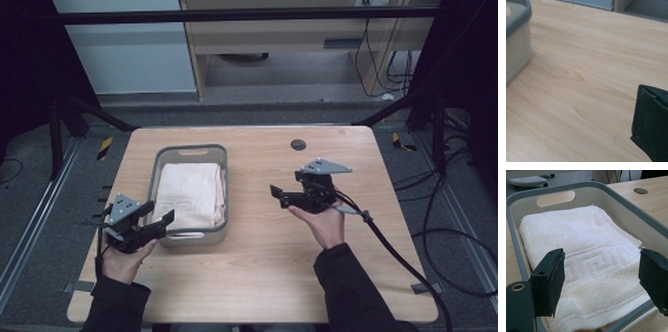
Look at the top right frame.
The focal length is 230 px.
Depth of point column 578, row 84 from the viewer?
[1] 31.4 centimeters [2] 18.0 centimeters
1
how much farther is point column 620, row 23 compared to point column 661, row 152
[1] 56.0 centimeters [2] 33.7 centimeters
2
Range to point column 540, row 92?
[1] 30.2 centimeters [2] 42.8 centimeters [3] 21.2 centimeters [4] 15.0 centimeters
1
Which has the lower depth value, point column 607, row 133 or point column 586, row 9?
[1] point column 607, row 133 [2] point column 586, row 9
1
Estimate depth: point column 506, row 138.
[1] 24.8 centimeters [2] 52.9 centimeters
1
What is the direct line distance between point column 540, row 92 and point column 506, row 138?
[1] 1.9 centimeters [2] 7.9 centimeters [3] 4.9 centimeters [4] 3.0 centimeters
2
